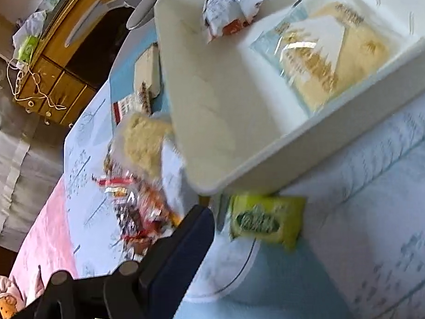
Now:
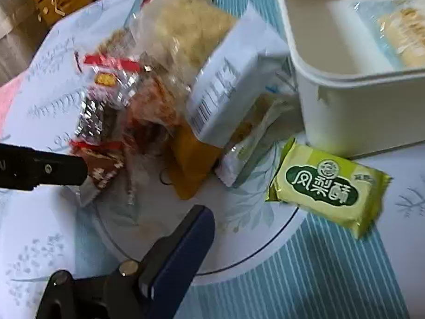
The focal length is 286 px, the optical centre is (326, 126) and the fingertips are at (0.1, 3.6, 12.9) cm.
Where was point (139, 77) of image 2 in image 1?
[137, 185]
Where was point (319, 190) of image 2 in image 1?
[256, 226]
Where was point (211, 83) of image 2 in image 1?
[170, 187]
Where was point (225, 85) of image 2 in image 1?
[176, 188]
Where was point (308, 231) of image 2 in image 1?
[261, 253]
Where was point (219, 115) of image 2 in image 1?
[183, 204]
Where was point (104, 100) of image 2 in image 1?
[126, 205]
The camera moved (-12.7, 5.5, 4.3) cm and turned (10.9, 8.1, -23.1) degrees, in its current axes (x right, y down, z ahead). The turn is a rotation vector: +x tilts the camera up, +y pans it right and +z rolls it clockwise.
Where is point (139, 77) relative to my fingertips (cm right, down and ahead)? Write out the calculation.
Same point in image 1: (137, 185)
Lens distortion: too large to triangulate
Estimated depth ~ 19.1 cm
Right of the camera ~ -15.0 cm
Down from the camera ~ -3.9 cm
From the fingertips = (right, down, depth) - fingertips = (-15.0, -3.9, 19.1) - (0.1, 3.6, 12.9) = (-15.1, -7.5, 6.2) cm
Would closing now pinch that exact spot? no
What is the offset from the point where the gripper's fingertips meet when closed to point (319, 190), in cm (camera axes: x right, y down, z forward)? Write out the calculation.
Same point in image 1: (256, 226)
Lens distortion: small
With the camera's turn undone = (256, 226) rotated by (-10.9, -8.1, 23.1) degrees = (153, 248)
Disparity in x = 153 - 319 = -166 px
Pixels from centre = 153 - 326 = -173 px
Depth = (focal length * move right - pixels from centre * move ahead) / disparity = (286 * (-12.7) - (-173) * 4.3) / (-166) = (-3632.2 - (-743.9)) / (-166) = -2888.3 / (-166) = 17.4 cm
Right of the camera = (x - centre x) * depth / focal length = (319 - 326) * 17.4 / 286 = -0.4 cm
Down from the camera = (y - centre y) * depth / focal length = (190 - 126) * 17.4 / 286 = 3.9 cm
From the fingertips = (right, down, depth) - fingertips = (-0.4, 3.9, 17.4) - (0.1, 3.6, 12.9) = (-0.5, 0.3, 4.5) cm
Would closing now pinch that exact spot? no
